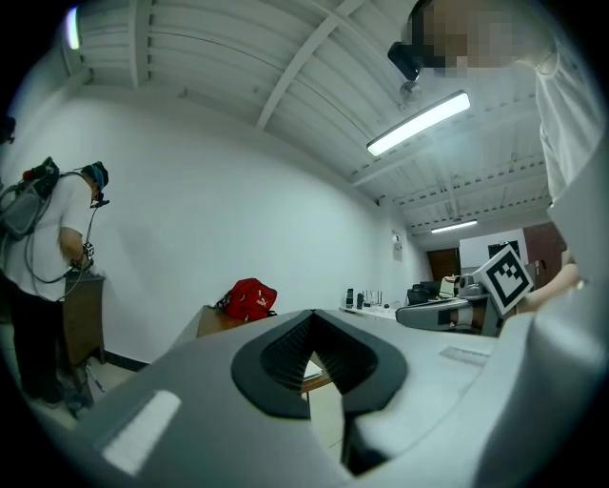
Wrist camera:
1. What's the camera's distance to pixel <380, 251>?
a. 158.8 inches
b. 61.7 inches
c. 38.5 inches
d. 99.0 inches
d.
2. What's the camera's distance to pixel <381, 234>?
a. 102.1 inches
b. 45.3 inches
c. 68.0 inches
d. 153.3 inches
a.
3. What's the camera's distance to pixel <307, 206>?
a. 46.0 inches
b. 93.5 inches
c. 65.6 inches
c.
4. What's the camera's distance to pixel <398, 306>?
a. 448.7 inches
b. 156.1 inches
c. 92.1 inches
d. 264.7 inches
c.
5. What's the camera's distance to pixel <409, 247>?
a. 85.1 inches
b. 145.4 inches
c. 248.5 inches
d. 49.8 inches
b.
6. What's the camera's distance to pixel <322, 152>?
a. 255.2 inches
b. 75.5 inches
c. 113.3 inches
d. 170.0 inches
b.
